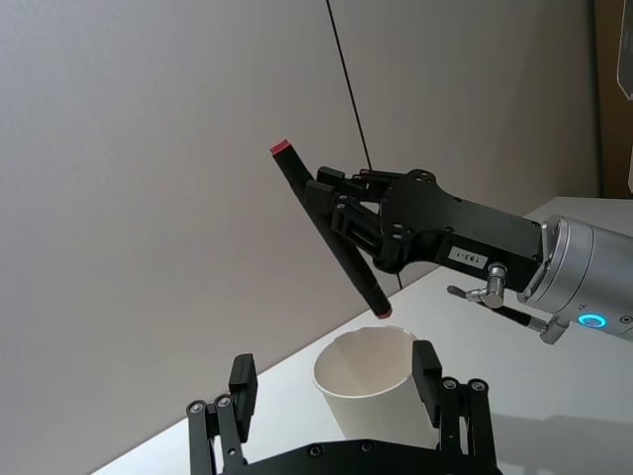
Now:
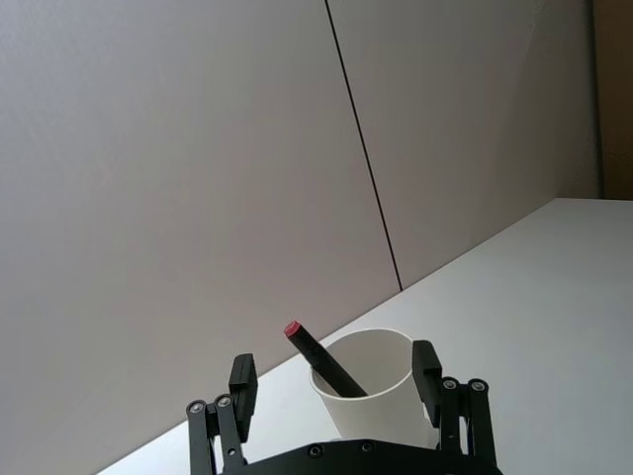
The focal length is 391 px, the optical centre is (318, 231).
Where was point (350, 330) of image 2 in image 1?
[351, 327]
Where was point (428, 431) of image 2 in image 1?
[429, 432]
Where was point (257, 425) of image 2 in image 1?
[257, 424]
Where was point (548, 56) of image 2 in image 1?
[549, 55]
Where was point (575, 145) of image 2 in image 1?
[575, 145]
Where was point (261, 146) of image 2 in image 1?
[261, 143]
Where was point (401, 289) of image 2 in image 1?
[400, 287]
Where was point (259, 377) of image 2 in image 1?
[258, 376]
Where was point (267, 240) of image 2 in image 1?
[267, 238]
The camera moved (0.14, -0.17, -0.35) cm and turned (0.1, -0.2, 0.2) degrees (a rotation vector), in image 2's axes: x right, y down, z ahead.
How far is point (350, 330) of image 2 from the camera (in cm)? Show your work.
Match in image 1: (351, 327)
Lens distortion: small
With the camera's turn undone = (351, 327) rotated by (-0.1, 0.2, -0.2) degrees = (353, 328)
Disparity in x = 353 - 350 = 3 px, too small to triangulate
Estimated depth ≈ 55.2 cm
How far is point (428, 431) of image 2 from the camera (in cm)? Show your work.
Match in image 1: (429, 432)
Lens distortion: small
With the camera's turn undone = (429, 432) rotated by (-0.1, 0.2, -0.2) degrees = (431, 433)
Disparity in x = 431 - 428 = 3 px, too small to triangulate
Estimated depth ≈ 30.4 cm
